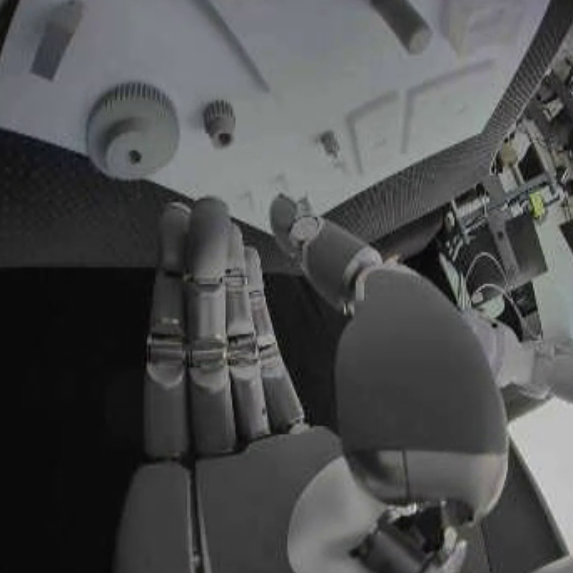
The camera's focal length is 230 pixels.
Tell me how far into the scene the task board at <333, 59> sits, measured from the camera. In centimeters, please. Around 12.3 cm.
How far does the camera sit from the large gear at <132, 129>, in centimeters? Maybe 10.3 cm.
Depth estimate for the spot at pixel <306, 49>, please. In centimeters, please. Close to 11.3 cm.
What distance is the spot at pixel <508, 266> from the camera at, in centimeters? 77.2 cm or so.
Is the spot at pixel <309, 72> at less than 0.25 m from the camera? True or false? true
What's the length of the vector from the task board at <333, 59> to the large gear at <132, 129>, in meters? 0.130 m or so.
